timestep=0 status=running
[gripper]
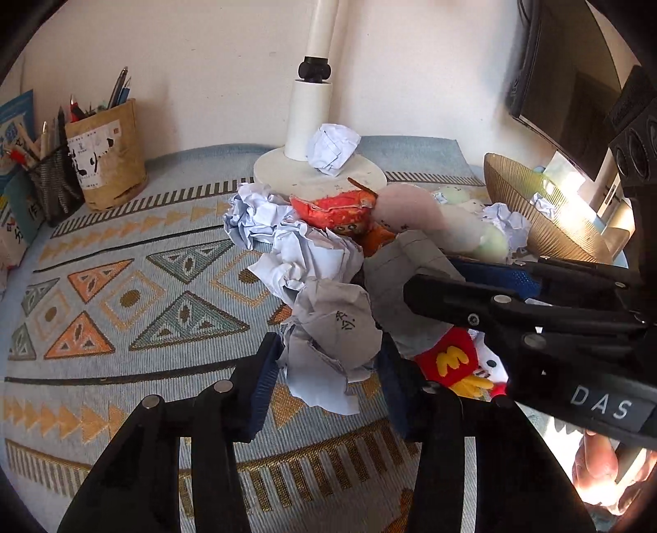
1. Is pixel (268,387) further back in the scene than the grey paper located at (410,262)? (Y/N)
N.
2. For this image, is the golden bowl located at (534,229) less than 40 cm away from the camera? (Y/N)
Y.
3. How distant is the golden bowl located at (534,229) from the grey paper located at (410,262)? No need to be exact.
Approximately 22 cm.
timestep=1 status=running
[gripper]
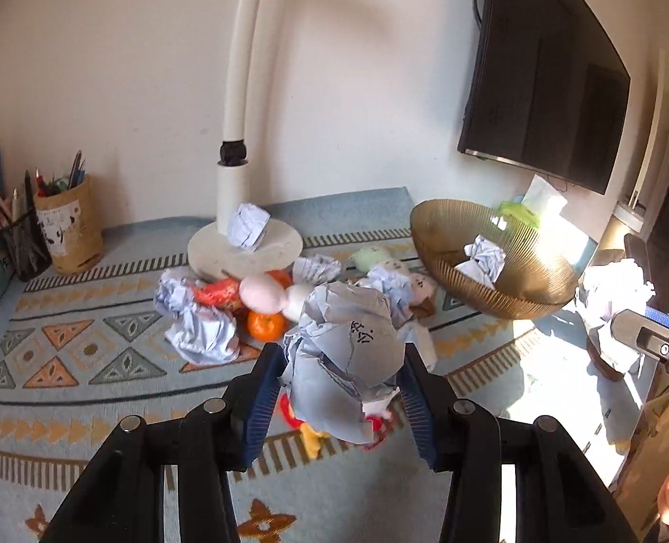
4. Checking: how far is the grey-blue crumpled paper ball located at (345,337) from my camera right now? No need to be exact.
Approximately 9 cm.
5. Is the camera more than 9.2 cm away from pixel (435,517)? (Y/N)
Y.
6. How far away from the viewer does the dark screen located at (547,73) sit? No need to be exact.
Approximately 38 cm.
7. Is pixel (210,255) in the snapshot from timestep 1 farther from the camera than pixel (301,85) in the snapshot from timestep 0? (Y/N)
Y.
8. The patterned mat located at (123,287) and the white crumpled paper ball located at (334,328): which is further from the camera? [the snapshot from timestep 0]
The patterned mat.
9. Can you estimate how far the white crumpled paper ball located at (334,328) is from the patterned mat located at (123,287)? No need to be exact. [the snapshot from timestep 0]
Approximately 17 cm.
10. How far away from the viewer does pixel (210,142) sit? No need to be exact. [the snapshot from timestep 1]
Approximately 37 cm.
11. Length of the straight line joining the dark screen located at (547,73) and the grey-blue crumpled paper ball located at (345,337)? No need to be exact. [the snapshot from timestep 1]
Approximately 67 cm.
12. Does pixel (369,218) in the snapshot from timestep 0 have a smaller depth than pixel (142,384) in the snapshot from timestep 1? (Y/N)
Y.
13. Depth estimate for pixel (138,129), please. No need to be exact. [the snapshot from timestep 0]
Approximately 23 cm.
